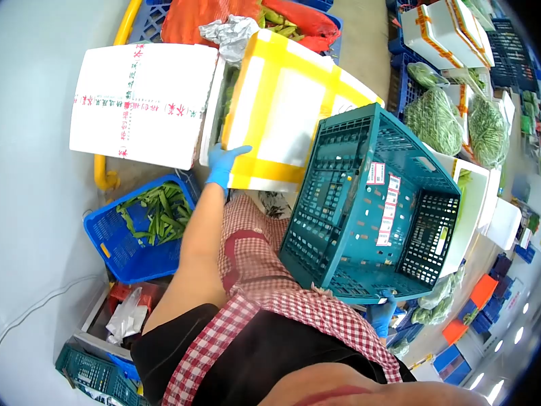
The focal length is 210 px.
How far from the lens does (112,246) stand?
962mm

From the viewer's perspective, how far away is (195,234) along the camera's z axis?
385 millimetres

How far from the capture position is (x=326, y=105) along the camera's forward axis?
0.59 metres

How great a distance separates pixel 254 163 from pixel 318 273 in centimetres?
32.5

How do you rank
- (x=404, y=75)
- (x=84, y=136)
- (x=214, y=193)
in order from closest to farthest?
(x=214, y=193)
(x=84, y=136)
(x=404, y=75)

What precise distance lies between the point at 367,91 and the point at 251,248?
2.178ft

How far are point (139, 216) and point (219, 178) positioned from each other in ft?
3.30

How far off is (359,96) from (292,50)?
0.982 feet

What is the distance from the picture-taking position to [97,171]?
0.85 meters

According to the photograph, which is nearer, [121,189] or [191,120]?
[191,120]

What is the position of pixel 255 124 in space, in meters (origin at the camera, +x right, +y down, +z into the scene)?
(-0.036, -0.199, 0.504)

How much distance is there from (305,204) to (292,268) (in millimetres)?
164

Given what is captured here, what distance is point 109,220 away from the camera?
1.00m

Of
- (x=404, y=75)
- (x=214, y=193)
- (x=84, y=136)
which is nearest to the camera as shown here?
(x=214, y=193)

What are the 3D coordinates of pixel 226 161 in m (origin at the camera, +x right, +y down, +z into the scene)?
(-0.107, -0.103, 0.498)

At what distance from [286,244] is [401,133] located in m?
0.39

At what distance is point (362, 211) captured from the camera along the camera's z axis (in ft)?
2.06

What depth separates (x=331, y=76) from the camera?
53.4cm

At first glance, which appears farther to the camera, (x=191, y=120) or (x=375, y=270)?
(x=375, y=270)

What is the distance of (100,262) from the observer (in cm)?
112.4

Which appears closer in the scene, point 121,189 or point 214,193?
point 214,193

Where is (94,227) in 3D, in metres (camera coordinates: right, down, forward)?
(-0.987, 0.145, 0.860)

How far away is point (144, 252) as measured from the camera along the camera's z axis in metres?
1.18
